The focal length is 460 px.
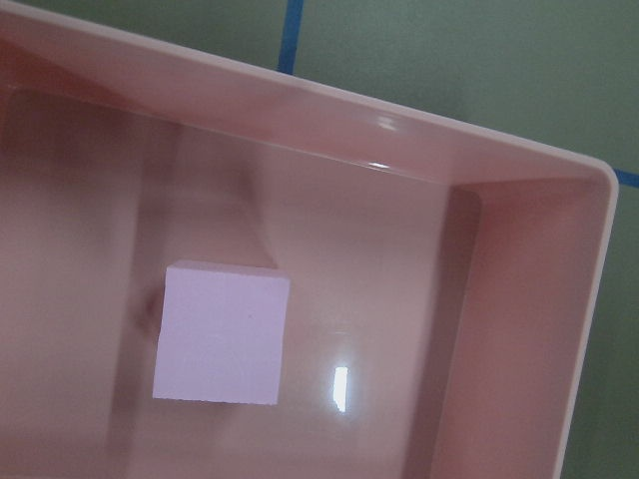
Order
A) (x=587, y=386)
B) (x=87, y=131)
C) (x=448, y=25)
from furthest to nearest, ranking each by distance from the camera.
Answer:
(x=587, y=386) > (x=448, y=25) > (x=87, y=131)

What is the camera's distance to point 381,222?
1.017ft

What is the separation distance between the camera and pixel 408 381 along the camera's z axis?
321mm

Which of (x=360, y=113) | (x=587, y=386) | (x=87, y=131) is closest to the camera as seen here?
(x=360, y=113)

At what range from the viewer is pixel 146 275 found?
0.914 feet

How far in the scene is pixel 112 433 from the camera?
27.9 centimetres

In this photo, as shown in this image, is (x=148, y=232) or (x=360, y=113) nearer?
(x=360, y=113)

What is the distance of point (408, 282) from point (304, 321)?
0.08 meters

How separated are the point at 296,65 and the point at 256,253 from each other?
12.2cm

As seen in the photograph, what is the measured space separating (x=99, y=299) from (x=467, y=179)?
238mm

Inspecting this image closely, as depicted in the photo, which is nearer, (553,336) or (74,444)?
(553,336)

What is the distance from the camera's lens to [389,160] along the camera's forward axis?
28.7cm

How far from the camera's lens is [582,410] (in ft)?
1.18

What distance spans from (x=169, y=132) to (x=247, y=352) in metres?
0.14

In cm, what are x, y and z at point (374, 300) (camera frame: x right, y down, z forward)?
(3.7, 4.0, 31.2)

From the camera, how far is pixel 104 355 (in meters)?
0.28

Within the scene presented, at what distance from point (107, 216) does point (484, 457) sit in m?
0.27

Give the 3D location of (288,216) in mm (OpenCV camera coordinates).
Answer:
(-20, -16, 296)

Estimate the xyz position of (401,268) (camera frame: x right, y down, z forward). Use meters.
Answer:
(0.056, 0.019, 0.315)

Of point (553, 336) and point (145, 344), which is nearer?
point (553, 336)

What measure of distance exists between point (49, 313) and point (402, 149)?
22.4 cm

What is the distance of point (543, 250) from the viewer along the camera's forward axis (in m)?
0.27

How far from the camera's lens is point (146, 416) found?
283 mm
